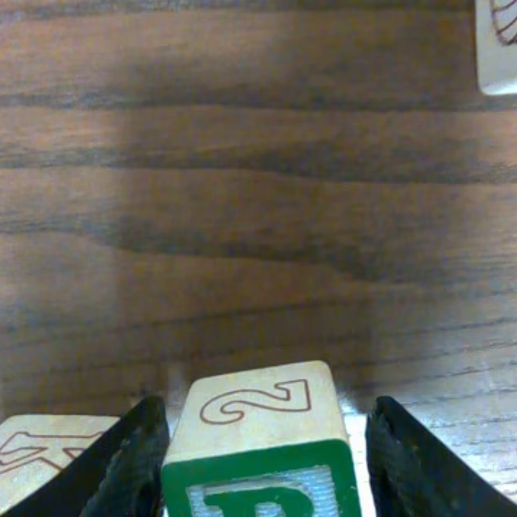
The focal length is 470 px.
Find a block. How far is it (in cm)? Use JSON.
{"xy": [257, 460], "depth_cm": 7.2}
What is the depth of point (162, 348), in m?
0.100
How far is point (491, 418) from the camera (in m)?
0.102
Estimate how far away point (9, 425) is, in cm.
10.1
